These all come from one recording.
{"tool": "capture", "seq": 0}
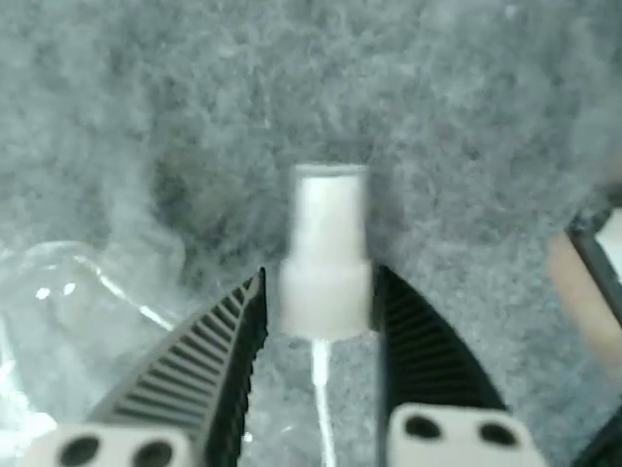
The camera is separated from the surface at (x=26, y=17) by ten centimetres.
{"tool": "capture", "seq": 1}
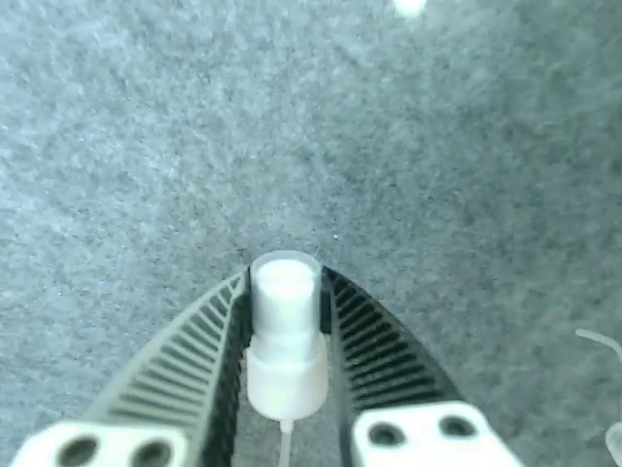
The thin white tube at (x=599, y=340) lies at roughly nineteen centimetres from the camera.
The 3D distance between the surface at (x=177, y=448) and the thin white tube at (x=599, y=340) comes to nineteen centimetres.
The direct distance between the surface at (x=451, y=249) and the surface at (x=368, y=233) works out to three centimetres.
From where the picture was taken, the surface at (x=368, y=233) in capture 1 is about sixteen centimetres away.
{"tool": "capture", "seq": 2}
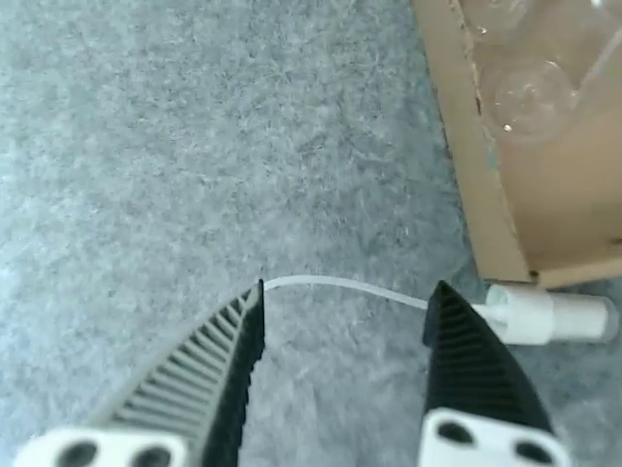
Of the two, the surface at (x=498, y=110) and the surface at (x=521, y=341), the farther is the surface at (x=498, y=110).
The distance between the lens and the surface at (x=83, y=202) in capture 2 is twenty-one centimetres.
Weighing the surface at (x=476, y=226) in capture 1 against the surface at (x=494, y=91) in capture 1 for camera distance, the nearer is the surface at (x=494, y=91) in capture 1.
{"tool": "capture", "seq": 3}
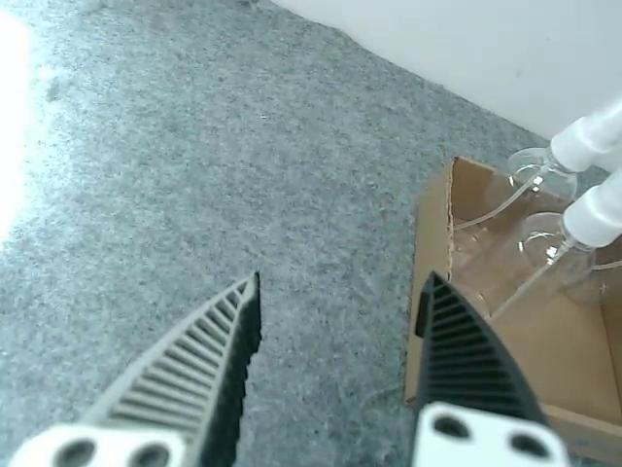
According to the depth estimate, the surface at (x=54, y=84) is thirty-two centimetres from the camera.
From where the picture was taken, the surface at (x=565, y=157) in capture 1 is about fifteen centimetres away.
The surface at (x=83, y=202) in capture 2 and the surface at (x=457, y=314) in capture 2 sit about eighteen centimetres from each other.
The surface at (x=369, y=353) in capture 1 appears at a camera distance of ten centimetres.
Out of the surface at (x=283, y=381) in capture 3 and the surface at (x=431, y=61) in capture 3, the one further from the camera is the surface at (x=431, y=61) in capture 3.
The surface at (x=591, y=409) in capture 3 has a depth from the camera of thirty centimetres.
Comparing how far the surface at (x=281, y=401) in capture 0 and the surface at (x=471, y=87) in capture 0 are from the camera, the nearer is the surface at (x=471, y=87) in capture 0.
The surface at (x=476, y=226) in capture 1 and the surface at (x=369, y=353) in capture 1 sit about eight centimetres from each other.
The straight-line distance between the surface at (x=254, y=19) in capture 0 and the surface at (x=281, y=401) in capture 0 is eleven centimetres.
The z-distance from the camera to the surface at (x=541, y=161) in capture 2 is twenty centimetres.
